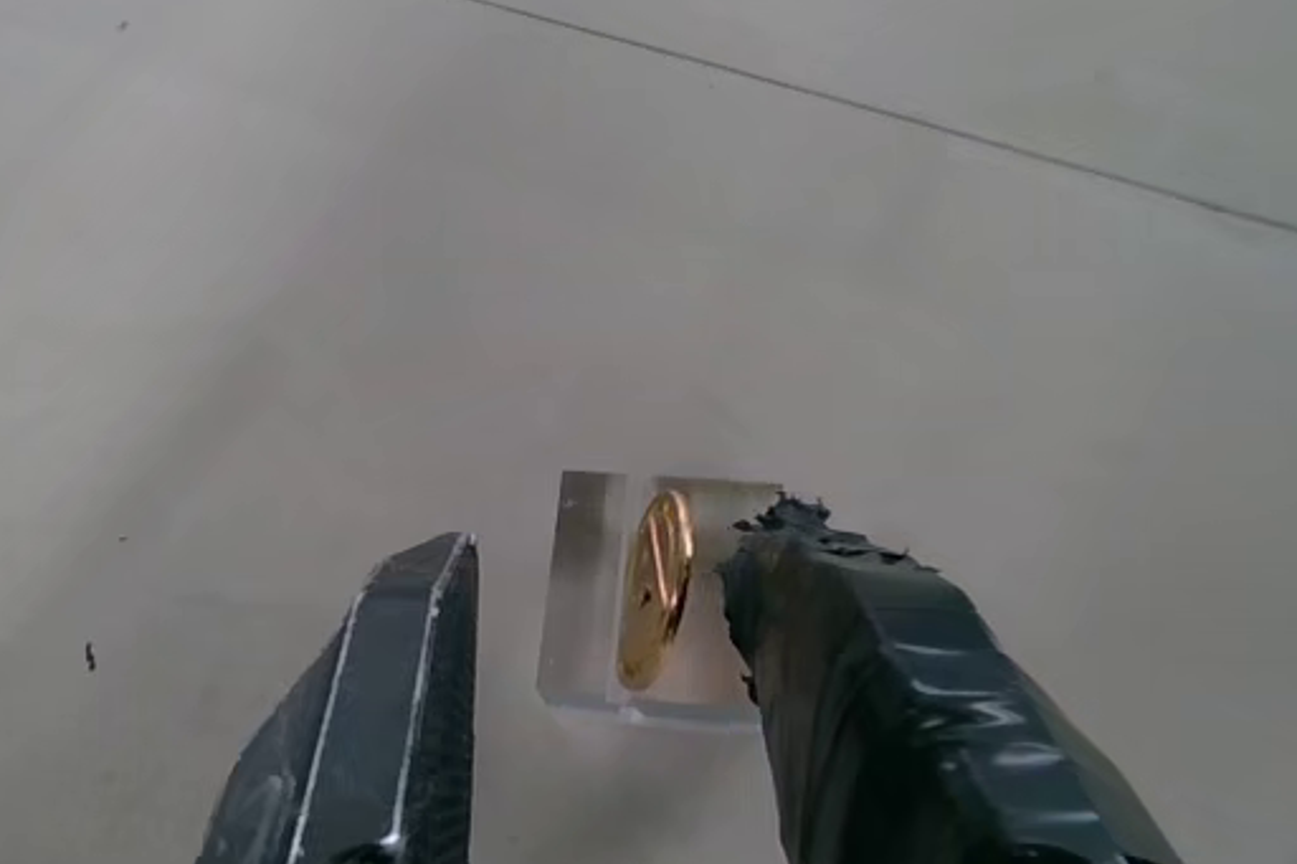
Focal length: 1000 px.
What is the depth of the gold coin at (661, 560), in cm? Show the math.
Actual size ≈ 2.3 cm
Endpoints: (636, 690), (676, 489)
Size in the image = √((676 - 636)² + (690 - 489)²) = 205 px
Depth = focal length × actual size / size in the image = 1000 × 2.3 / 205 = 11.2 cm
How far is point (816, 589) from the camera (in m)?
0.079
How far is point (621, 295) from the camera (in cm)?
15.7
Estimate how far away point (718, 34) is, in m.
0.181
